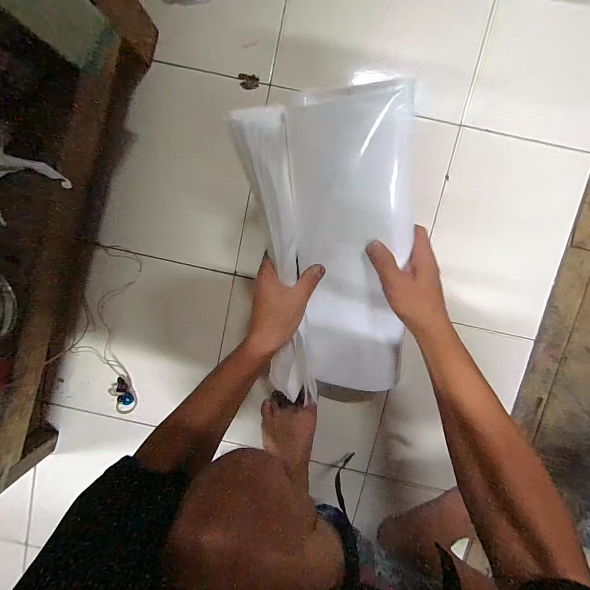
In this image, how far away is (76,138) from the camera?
1.469 feet

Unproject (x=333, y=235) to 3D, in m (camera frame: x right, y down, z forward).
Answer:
(0.045, -0.069, 0.368)

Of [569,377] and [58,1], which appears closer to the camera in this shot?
[58,1]

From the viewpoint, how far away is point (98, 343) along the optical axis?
0.543 m

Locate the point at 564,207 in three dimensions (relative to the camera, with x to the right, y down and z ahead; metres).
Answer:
(0.411, -0.133, 0.480)

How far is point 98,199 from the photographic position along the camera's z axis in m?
0.498

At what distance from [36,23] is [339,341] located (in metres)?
0.514

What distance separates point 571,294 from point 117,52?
769 mm

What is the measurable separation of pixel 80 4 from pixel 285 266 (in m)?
0.418

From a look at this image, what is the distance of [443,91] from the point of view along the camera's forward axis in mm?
464

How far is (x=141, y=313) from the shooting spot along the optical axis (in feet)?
1.782

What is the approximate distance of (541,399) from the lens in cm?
51.6

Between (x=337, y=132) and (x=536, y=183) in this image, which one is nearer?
(x=337, y=132)

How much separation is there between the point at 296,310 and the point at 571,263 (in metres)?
0.450

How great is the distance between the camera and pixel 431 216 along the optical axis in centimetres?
49.4

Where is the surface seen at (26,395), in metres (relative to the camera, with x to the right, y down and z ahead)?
(-0.389, 0.145, 0.456)

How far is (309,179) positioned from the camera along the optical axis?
33.3 cm

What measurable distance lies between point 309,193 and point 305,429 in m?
0.377

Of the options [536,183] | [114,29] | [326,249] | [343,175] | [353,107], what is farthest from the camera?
[536,183]

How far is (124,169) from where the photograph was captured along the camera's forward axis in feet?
1.718

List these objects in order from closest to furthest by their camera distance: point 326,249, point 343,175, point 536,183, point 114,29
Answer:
1. point 343,175
2. point 326,249
3. point 114,29
4. point 536,183

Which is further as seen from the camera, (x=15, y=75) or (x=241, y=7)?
(x=241, y=7)

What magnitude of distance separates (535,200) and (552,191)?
0.025 metres
